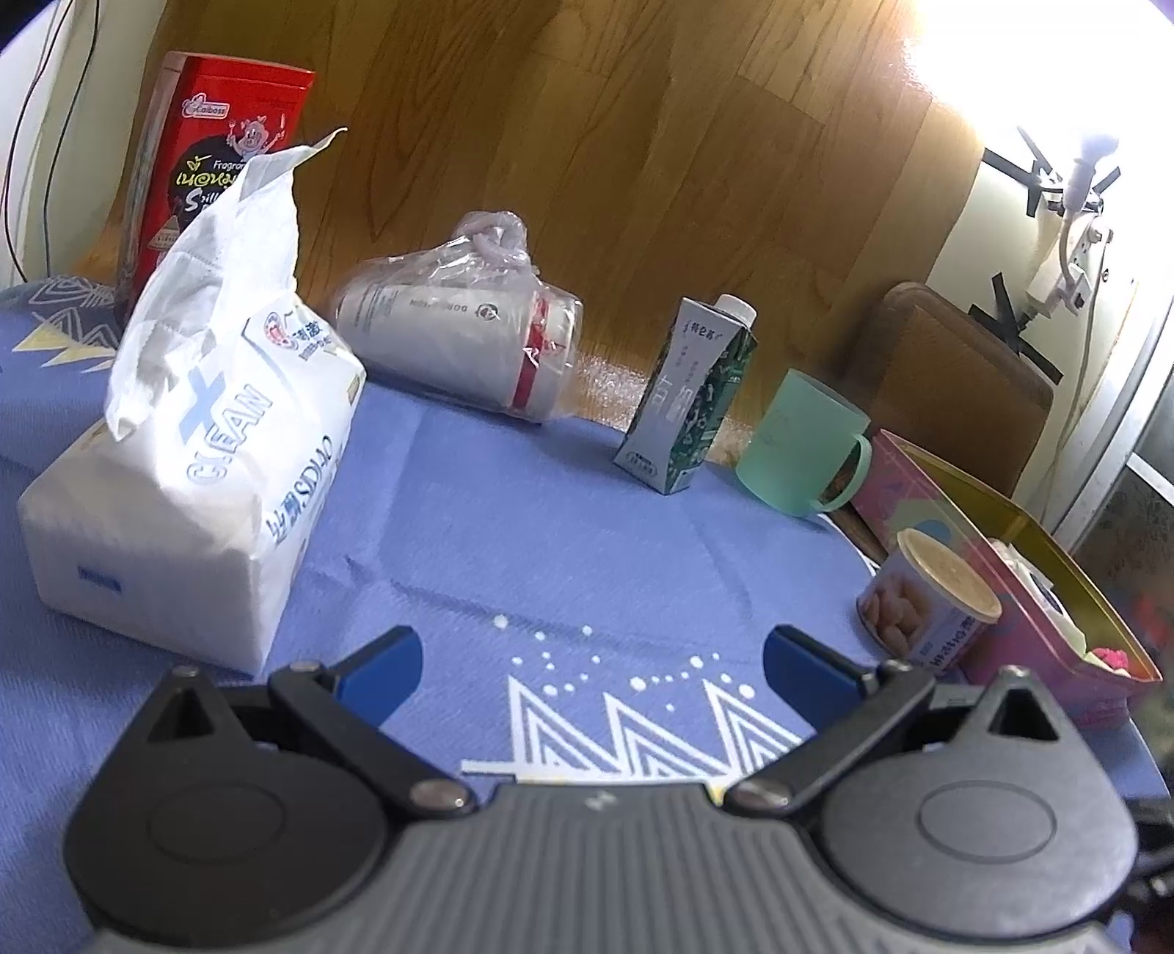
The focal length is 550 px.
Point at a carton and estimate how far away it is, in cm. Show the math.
Position in the image: (687, 397)
Endpoints: (651, 376), (728, 408)
Apparent size = √((728 − 651)² + (408 − 376)²) = 83 px
Actual size ≈ 5.4 cm
Distance from the camera = focal length × actual size ÷ apparent size = 550 × 5.4 ÷ 83 = 35.8 cm
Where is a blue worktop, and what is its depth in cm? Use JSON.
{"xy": [558, 529], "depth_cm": 26.8}
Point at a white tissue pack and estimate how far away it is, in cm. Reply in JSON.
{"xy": [199, 456], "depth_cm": 11.3}
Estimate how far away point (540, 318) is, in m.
0.34
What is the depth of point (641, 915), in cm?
4.1
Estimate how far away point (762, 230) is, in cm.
41.1
